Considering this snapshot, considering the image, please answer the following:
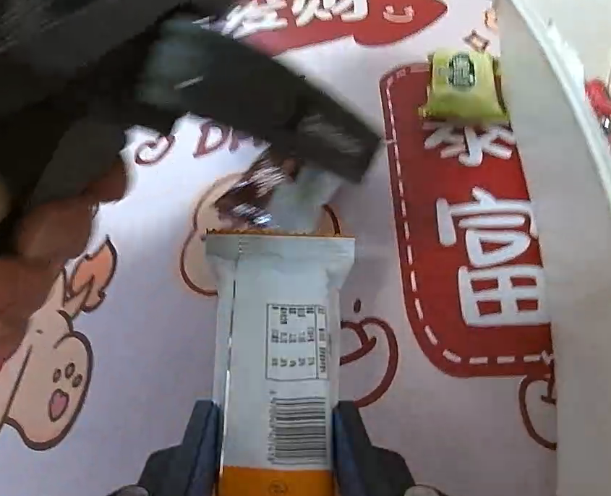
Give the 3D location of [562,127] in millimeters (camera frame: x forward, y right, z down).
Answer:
(125, 85, -42)

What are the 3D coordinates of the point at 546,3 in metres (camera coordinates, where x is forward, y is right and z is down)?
(0.191, 0.134, -0.139)

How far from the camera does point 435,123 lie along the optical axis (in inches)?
9.31

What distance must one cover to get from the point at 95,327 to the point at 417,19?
0.315 meters

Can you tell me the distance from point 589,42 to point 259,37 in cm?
25.0

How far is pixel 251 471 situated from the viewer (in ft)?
0.325

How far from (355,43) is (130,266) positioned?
222mm

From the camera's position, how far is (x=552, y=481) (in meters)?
0.125

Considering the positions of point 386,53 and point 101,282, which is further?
point 386,53

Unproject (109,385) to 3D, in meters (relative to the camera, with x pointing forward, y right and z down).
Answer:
(0.185, -0.091, 0.063)

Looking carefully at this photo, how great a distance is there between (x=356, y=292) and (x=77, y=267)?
161mm

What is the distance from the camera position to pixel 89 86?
0.070m

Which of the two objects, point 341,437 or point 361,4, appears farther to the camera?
point 361,4

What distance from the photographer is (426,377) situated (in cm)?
15.9

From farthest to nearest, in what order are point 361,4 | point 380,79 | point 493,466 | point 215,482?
point 361,4 > point 380,79 > point 493,466 > point 215,482

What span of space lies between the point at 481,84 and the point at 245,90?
7.41 inches

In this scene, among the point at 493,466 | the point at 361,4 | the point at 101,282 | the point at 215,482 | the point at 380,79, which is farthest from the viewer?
the point at 361,4

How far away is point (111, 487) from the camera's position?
0.511 ft

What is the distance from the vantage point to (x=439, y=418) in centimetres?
14.9

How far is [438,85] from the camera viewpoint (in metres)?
0.231

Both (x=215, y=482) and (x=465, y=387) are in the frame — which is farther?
(x=465, y=387)

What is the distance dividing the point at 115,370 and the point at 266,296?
0.353ft

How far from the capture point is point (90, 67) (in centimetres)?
6.8
